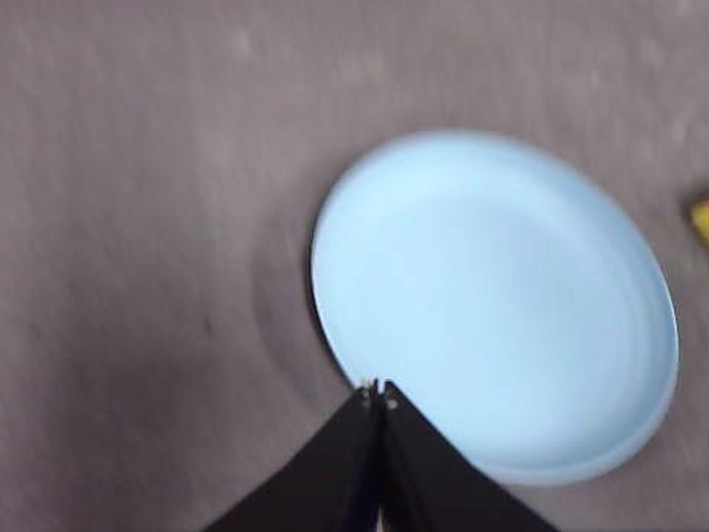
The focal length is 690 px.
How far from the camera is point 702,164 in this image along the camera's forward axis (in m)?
0.481

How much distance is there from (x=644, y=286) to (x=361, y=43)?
23.9 centimetres

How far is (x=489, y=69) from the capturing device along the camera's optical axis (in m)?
0.480

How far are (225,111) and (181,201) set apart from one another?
6.9 cm

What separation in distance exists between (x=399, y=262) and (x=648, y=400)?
0.149 meters

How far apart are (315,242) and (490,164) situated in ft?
0.424

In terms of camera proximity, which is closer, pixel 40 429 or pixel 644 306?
pixel 40 429

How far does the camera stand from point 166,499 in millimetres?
293

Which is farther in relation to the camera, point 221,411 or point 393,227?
point 393,227

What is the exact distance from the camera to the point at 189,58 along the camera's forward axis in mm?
420

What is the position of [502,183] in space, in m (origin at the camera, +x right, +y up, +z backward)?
(0.089, 0.050, -0.410)

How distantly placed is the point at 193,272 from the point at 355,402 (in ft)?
0.800

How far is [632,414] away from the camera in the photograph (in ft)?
1.155

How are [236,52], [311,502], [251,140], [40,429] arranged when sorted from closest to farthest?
[311,502]
[40,429]
[251,140]
[236,52]

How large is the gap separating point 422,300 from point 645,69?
29.6 centimetres

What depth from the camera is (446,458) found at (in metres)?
0.098

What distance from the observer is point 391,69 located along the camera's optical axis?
45.8 centimetres

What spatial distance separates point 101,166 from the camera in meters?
0.368

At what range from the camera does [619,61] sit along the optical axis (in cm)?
52.0

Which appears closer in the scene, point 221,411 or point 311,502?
point 311,502

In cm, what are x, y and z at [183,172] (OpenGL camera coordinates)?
(-9.3, 5.1, -37.8)

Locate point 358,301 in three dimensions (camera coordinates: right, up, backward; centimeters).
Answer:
(0.2, -1.9, -35.7)

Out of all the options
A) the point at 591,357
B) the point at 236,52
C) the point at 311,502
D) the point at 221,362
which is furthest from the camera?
the point at 236,52
